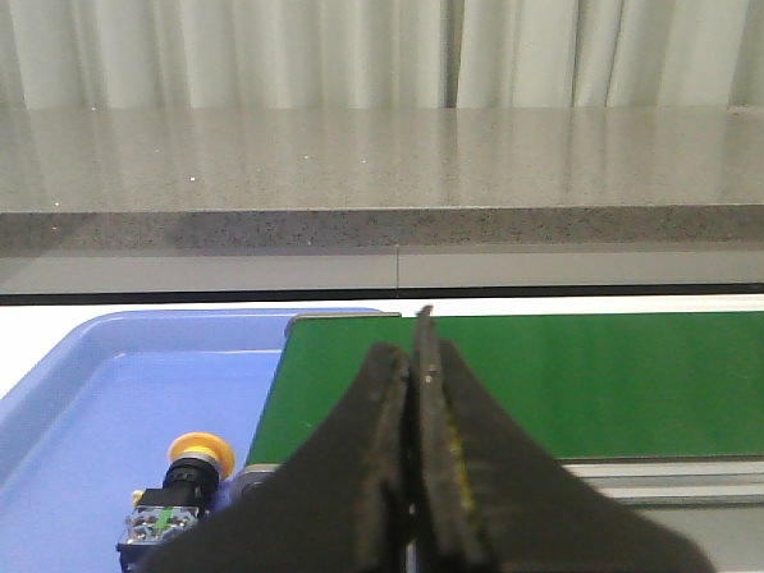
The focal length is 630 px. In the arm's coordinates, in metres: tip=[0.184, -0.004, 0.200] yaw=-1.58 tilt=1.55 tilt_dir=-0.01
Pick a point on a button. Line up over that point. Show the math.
Button: pixel (178, 487)
Where the gripper would land: below the image
Gap right in the image ≈ -0.119 m
Gap up in the image ≈ 0.173 m
Image right, in the arm's axes = (cos(yaw), sin(yaw)) = (cos(-1.58), sin(-1.58)) = (-0.009, -1.000)
Image up, in the arm's axes = (-sin(yaw), cos(yaw)) = (1.000, -0.009)
Move = gap right * image right + gap up * image up = -0.119 * (-0.009, -1.000) + 0.173 * (1.000, -0.009) = (0.174, 0.117) m
Target = tip + move = (0.184, -0.004) + (0.174, 0.117) = (0.358, 0.113) m
Length of the move = sqrt(0.174^2 + 0.117^2) = 0.210 m
Already lined up (within 0.02 m)? 0.210 >= 0.02, so no
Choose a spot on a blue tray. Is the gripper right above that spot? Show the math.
Blue tray: pixel (77, 406)
Where the gripper would land: below the image
Gap right in the image ≈ -0.222 m
Gap up in the image ≈ 0.271 m
Image right, in the arm's axes = (cos(yaw), sin(yaw)) = (cos(-1.58), sin(-1.58)) = (-0.009, -1.000)
Image up, in the arm's axes = (-sin(yaw), cos(yaw)) = (1.000, -0.009)
Move = gap right * image right + gap up * image up = -0.222 * (-0.009, -1.000) + 0.271 * (1.000, -0.009) = (0.273, 0.220) m
Target = tip + move = (0.184, -0.004) + (0.273, 0.220) = (0.457, 0.216) m
Length of the move = sqrt(0.273^2 + 0.220^2) = 0.351 m
Lined up (within 0.02 m)? 0.351 >= 0.02, so no
